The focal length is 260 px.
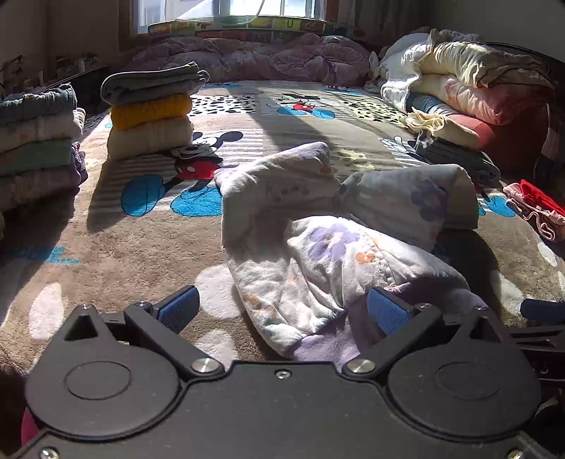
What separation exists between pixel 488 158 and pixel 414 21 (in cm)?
153.8

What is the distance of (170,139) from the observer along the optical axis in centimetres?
50.8

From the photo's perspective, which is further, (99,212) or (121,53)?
(121,53)

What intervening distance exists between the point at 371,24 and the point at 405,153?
1.495m

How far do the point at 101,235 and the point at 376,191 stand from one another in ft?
1.241

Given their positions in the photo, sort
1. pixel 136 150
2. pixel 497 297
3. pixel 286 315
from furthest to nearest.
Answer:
pixel 136 150 → pixel 497 297 → pixel 286 315

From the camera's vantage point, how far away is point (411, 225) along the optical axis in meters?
0.299

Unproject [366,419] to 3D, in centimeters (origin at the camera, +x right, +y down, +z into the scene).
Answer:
(1.7, 4.1, 4.3)

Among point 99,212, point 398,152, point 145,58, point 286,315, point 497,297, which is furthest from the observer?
point 145,58

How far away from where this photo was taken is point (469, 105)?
62.7cm

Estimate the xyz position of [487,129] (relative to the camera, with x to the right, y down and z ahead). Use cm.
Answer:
(61.4, -29.7, 57.3)

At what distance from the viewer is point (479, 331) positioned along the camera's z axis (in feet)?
0.236

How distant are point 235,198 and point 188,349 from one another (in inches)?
8.65

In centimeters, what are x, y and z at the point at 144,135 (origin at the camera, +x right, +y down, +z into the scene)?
(-29.7, -19.7, 47.9)

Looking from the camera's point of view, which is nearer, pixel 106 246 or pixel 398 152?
pixel 106 246

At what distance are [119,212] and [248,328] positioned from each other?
269 millimetres

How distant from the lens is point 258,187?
29.2 centimetres

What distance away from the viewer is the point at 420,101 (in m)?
0.849

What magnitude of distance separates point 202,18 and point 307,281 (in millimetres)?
1814

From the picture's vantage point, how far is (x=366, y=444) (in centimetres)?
3.6

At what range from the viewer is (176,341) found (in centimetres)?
6.9

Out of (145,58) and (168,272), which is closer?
(168,272)

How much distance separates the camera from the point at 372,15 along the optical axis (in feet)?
4.307
